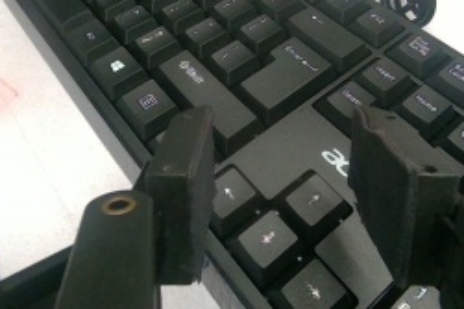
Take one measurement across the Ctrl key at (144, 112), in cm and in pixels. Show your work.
Actual size ~ 1.7 cm
Endpoints: (130, 123), (167, 95)
Size in pixels = sqrt((167 - 130)**2 + (123 - 95)**2) = 46 px
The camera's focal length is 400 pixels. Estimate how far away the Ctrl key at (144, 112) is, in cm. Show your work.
Depth = focal length * actual size / size in pixels = 400 * 1.7 / 46 = 14.8 cm
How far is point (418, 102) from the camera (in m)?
0.145
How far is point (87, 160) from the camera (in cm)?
15.7
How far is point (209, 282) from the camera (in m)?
0.126
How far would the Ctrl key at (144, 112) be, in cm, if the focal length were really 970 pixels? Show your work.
Depth = focal length * actual size / size in pixels = 970 * 1.7 / 46 = 35.8 cm
